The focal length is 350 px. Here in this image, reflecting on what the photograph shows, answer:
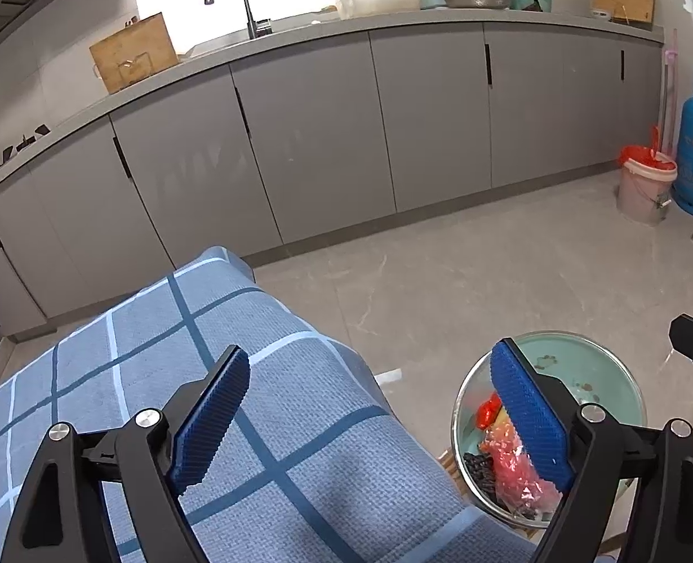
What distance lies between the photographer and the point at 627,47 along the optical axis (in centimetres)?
91.1

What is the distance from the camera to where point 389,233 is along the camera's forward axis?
4.227ft

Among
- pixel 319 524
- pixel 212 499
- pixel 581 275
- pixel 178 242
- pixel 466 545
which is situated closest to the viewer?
pixel 466 545

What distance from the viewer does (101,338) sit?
0.352 m

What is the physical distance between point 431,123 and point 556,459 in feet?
3.819

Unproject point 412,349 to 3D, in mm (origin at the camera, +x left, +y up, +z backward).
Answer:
(-168, -176, -883)

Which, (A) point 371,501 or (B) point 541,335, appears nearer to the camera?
(A) point 371,501

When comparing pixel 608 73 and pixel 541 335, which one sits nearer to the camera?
pixel 541 335

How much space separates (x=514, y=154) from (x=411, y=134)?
0.456m

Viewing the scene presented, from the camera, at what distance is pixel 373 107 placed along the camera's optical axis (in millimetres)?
989

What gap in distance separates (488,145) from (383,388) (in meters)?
0.926

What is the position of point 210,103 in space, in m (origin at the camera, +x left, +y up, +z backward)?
(0.413, 0.516, -0.881)

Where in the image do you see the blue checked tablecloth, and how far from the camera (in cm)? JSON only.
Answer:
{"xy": [157, 351], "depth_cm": 32.4}

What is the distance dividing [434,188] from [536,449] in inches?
48.56

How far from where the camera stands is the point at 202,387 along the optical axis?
86mm

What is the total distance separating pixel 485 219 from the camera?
1235 millimetres

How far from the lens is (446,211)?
1284mm

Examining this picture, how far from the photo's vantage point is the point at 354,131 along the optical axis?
1029mm
